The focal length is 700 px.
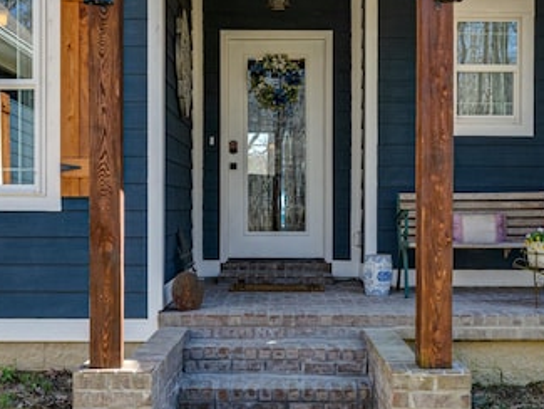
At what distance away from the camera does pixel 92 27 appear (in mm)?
3005

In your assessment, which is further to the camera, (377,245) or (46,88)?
(377,245)

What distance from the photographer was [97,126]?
3.03 m

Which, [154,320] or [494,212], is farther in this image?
[494,212]

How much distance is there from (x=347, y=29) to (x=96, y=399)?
3.90 m

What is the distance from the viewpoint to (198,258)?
584 cm

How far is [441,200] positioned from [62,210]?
7.86ft

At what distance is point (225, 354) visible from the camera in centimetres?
395

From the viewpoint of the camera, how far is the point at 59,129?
4.23 meters

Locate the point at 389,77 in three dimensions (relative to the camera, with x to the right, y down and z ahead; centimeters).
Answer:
(91, -98, 543)

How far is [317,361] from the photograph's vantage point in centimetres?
390

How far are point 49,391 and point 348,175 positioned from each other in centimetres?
296

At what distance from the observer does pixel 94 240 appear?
120 inches

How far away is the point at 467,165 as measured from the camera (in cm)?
544

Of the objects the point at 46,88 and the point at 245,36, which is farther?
the point at 245,36

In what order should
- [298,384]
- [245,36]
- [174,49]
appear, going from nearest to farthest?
[298,384]
[174,49]
[245,36]

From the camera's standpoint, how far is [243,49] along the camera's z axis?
5.94 meters

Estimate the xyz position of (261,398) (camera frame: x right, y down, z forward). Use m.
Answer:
(-0.05, 0.99, 3.64)

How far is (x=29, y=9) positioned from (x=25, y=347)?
207 centimetres

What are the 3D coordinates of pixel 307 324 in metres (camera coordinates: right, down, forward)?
(0.21, 0.71, 4.22)

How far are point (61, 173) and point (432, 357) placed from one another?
247cm

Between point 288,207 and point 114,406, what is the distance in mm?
3222

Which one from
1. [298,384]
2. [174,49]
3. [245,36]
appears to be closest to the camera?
[298,384]
